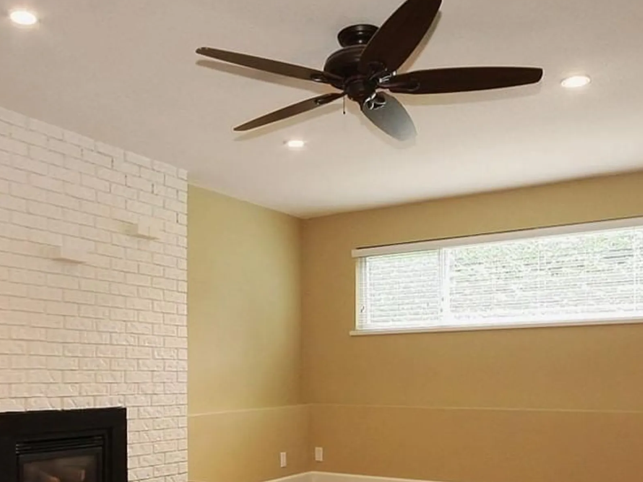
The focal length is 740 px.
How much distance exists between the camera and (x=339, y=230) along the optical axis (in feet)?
23.0

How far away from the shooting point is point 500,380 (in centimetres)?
600

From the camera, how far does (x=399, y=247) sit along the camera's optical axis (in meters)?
6.64

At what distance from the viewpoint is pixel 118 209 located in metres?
4.94

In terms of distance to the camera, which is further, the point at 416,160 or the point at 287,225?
the point at 287,225

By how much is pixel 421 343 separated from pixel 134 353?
2600 mm

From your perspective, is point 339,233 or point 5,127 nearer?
point 5,127

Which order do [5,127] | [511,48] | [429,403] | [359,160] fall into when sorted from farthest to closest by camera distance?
[429,403] > [359,160] > [5,127] > [511,48]

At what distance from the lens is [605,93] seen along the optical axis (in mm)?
4173

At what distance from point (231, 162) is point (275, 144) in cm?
52

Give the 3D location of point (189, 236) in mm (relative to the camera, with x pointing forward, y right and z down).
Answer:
(5715, -1024, -11)

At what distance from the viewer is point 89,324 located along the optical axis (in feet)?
15.2

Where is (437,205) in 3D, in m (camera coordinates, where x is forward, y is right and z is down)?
(6.54, 0.98, -0.27)

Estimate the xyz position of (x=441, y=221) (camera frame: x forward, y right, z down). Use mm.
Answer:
(6496, 1012, -132)

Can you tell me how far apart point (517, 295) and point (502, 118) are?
203cm

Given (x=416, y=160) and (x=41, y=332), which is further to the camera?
(x=416, y=160)

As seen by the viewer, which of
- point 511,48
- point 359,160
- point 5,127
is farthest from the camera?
point 359,160

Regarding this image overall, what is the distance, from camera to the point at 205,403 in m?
5.73

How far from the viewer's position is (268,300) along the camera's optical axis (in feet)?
21.7

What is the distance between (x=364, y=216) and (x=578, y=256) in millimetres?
1926

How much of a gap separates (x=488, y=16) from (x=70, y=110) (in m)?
2.38

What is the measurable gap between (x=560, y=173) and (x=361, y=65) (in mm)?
3278

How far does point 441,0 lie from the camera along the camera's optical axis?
300 cm
